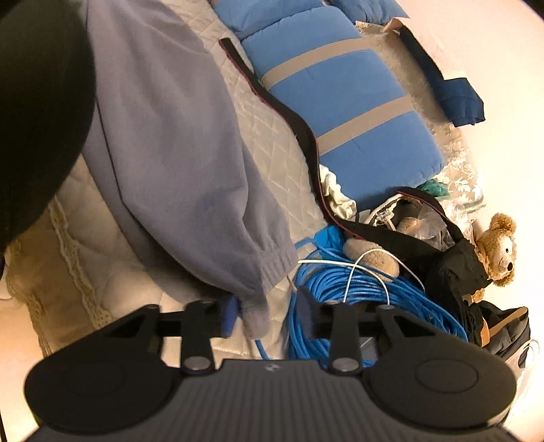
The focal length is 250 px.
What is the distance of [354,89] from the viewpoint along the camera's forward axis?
51.6 cm

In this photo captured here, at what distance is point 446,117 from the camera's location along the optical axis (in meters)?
0.547

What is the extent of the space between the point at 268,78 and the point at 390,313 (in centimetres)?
63.8

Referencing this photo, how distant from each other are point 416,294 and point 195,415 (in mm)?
429

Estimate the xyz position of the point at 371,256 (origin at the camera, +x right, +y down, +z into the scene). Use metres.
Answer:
(0.179, 0.047, 0.418)

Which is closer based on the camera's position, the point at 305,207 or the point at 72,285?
the point at 72,285

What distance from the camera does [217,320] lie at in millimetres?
83

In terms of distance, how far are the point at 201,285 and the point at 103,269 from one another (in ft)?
0.260

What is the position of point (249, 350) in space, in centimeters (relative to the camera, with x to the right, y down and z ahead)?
(-2.0, 11.8, 22.5)

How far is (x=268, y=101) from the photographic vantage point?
20.24 inches

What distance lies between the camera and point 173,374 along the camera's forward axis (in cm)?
4.9

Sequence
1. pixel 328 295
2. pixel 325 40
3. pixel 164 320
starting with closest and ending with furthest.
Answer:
pixel 164 320
pixel 328 295
pixel 325 40

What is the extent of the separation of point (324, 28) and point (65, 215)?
2.349ft

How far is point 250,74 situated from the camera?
51.8cm

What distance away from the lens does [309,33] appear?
0.514m

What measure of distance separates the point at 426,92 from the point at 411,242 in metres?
0.483

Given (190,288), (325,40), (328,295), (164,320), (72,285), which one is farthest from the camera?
(325,40)

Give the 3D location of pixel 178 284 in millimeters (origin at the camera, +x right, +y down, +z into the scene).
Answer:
(-71, 42, 181)

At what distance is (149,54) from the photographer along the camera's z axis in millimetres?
182

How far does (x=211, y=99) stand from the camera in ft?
0.768

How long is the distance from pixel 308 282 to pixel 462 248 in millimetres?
363

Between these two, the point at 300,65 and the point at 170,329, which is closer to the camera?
the point at 170,329
